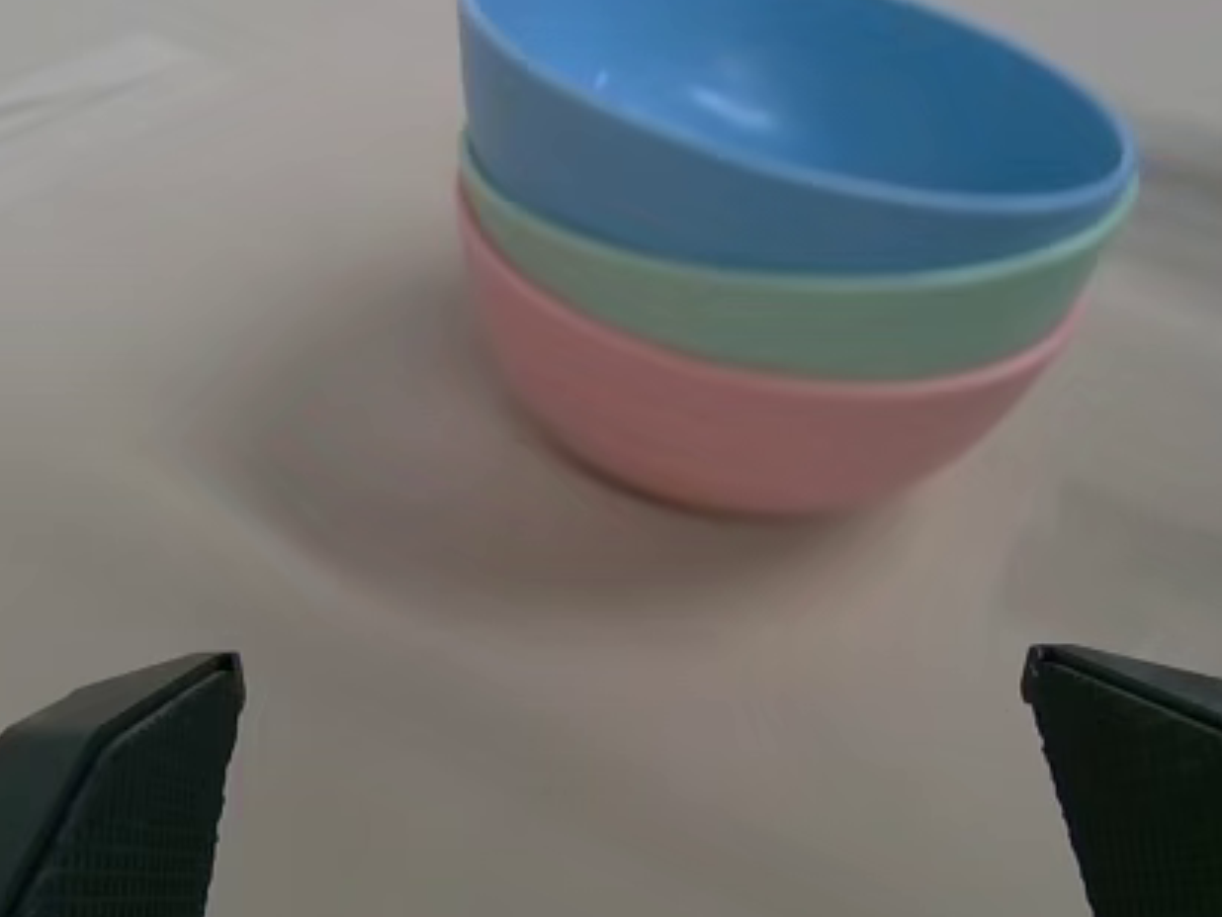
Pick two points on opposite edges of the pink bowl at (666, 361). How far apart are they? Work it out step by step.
Actual span ≈ 10.5 cm
Opposite edges: (481, 325), (990, 425)
Span in pixels = sqrt((990 - 481)^2 + (425 - 325)^2) = 519 px
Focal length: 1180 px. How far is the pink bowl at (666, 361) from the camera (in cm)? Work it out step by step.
Depth = focal length * actual span / span in pixels = 1180 * 10.5 / 519 = 23.9 cm
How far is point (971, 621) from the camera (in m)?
0.239
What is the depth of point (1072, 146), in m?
0.241
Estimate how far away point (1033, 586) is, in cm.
24.9
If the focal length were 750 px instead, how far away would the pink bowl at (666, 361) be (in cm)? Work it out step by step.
Depth = focal length * actual span / span in pixels = 750 * 10.5 / 519 = 15.2 cm
